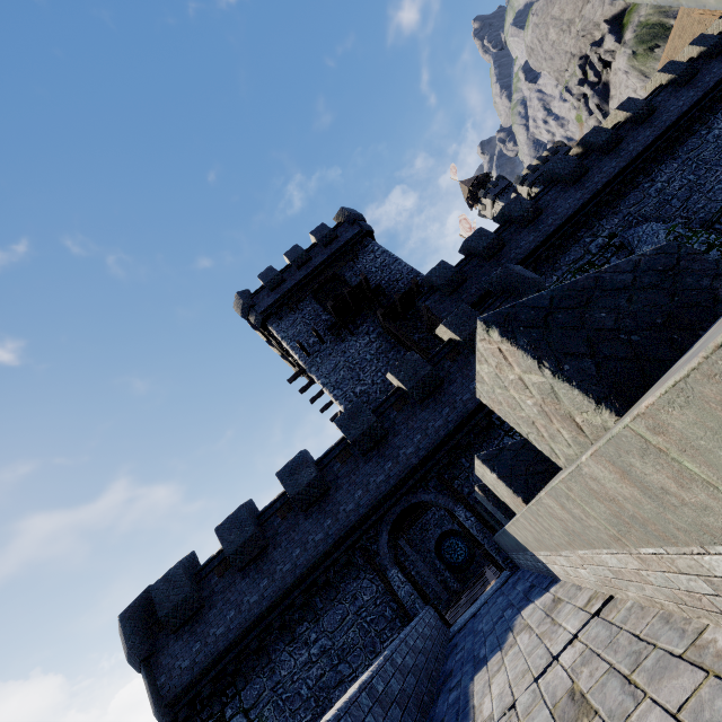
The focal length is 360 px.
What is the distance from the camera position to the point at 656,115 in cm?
2142

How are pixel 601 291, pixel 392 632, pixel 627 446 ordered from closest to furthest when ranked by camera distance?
pixel 627 446 < pixel 601 291 < pixel 392 632

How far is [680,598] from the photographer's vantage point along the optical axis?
86.7 inches

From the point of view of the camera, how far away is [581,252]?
19141mm

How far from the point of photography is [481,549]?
12.6 metres

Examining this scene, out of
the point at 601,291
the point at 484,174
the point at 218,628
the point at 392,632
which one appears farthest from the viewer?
the point at 484,174

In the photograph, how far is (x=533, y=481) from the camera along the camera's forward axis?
5387 millimetres

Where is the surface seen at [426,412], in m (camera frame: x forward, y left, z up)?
(14.03, -2.57, -2.00)

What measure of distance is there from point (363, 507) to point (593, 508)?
38.5 feet

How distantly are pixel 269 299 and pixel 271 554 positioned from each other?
17.2 meters

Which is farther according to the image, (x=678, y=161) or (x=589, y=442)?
(x=678, y=161)

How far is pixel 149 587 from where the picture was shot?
1409cm

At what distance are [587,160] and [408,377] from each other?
18239 mm

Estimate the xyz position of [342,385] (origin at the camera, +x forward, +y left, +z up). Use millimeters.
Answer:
(21422, 1105, -1439)

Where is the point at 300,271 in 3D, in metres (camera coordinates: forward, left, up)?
(26.09, 4.36, 6.48)

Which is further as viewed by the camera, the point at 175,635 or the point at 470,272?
the point at 470,272

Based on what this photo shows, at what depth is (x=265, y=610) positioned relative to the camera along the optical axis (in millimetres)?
12352

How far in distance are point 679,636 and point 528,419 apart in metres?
1.54

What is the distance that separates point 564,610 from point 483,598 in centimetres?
899

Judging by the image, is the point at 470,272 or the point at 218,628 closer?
the point at 218,628

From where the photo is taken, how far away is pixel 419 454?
13.4 metres

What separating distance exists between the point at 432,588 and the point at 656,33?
308 ft

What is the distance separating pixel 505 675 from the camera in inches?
170
